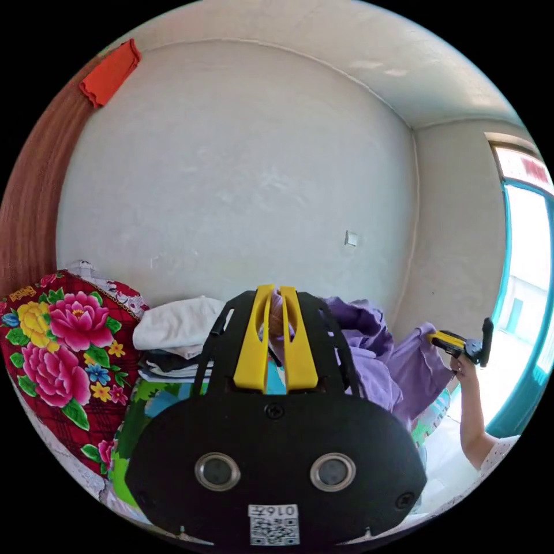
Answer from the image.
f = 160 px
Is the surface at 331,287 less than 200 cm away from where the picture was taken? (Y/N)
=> Y.
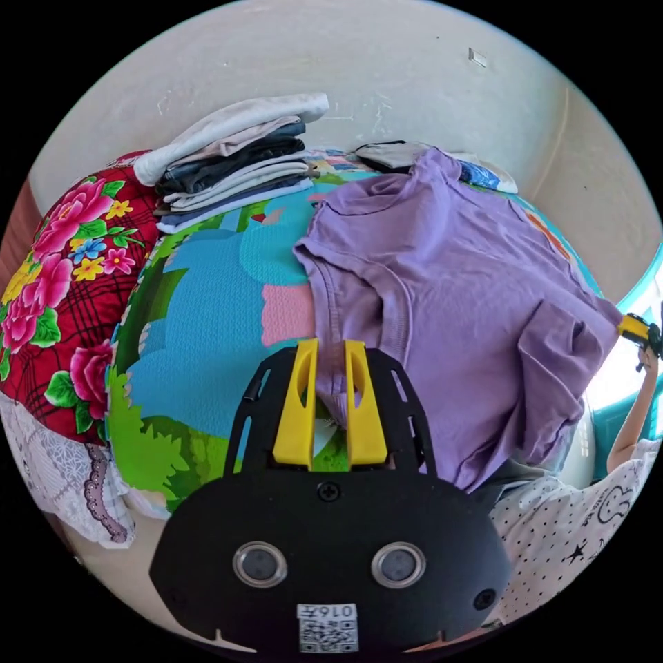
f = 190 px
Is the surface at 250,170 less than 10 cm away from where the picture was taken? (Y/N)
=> N.
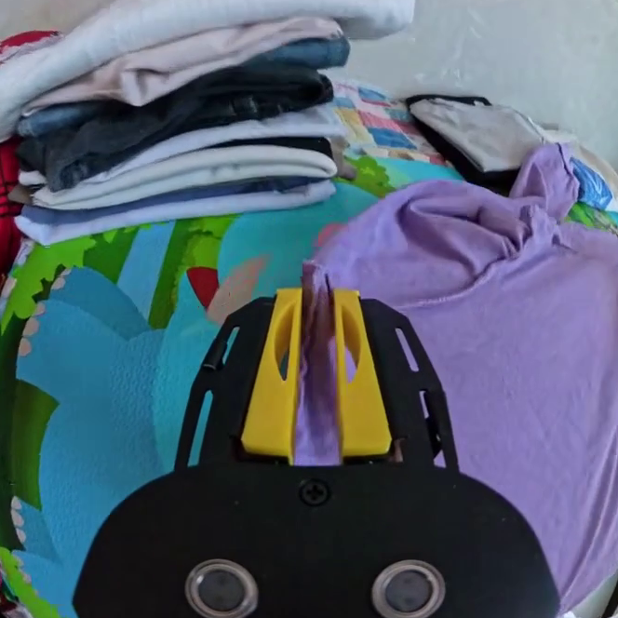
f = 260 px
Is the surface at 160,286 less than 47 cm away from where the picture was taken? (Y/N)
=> Y.
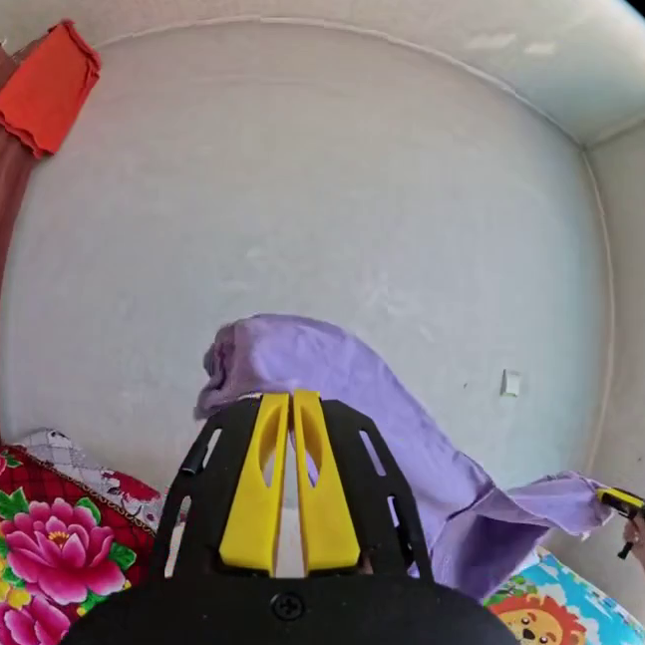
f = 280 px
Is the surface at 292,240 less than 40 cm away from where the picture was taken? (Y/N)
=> N.
